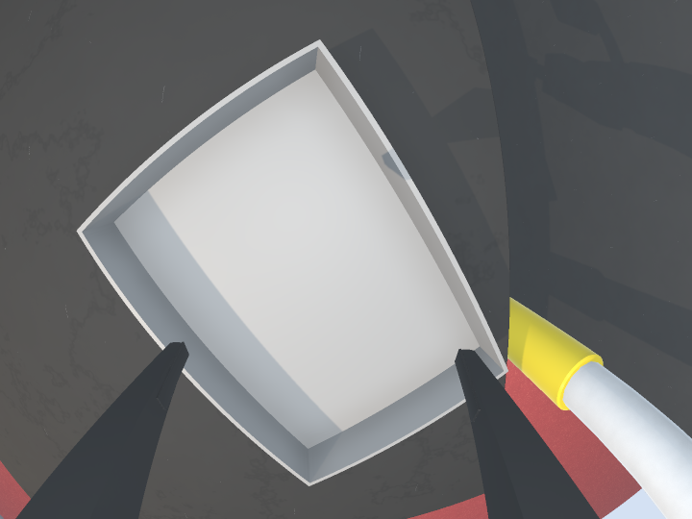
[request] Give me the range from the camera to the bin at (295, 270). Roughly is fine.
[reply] approximately 0.28 m
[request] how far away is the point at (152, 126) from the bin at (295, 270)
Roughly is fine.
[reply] approximately 0.18 m
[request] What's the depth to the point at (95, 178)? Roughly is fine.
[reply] approximately 0.24 m
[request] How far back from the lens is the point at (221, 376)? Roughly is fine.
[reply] approximately 0.28 m
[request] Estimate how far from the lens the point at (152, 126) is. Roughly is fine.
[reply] approximately 0.23 m
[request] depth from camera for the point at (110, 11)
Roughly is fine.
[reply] approximately 0.20 m
